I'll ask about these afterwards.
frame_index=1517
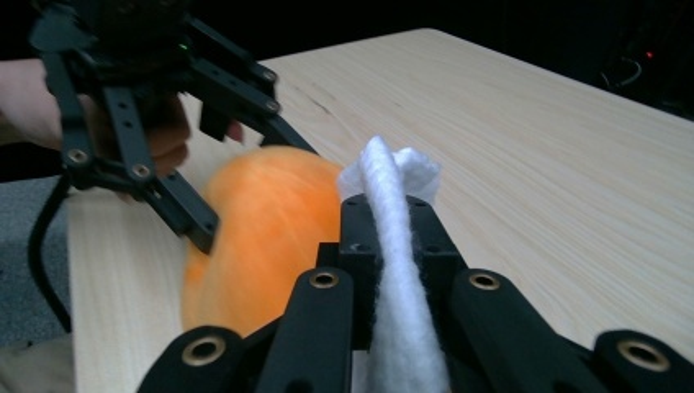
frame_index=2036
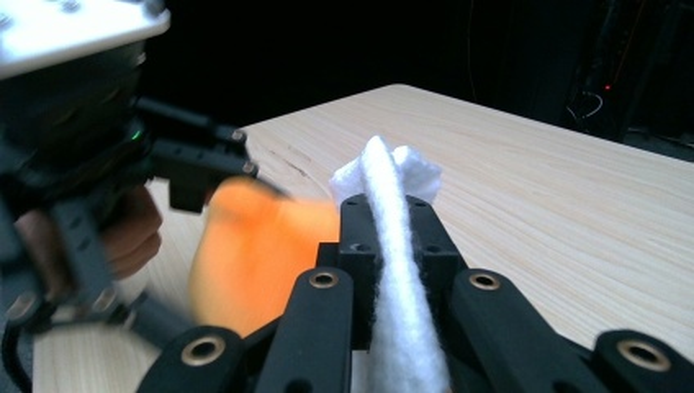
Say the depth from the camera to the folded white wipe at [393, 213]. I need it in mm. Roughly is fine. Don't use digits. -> ninety-two millimetres
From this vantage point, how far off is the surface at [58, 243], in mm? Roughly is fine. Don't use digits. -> one hundred forty-four millimetres
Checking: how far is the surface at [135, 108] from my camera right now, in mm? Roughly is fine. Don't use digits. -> one hundred sixty-seven millimetres
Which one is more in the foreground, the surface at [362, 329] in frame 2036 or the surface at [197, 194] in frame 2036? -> the surface at [362, 329] in frame 2036
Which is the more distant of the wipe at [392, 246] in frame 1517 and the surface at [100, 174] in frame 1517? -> the surface at [100, 174] in frame 1517
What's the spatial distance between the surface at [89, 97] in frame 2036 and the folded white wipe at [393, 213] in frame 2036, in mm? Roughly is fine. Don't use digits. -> one hundred fifteen millimetres
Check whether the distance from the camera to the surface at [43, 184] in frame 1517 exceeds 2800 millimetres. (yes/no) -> no
